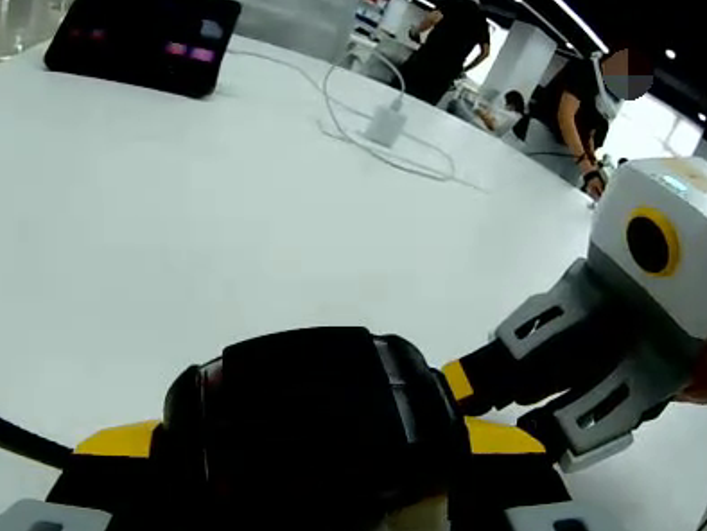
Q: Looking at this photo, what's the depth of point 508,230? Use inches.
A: 20.1
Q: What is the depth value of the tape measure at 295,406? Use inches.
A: 3.0
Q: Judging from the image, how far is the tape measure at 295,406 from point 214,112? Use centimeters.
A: 40.0
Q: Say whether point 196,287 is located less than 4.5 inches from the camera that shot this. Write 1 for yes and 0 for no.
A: 0
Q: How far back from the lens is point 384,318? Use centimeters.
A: 24.7
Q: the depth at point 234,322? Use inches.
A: 7.6
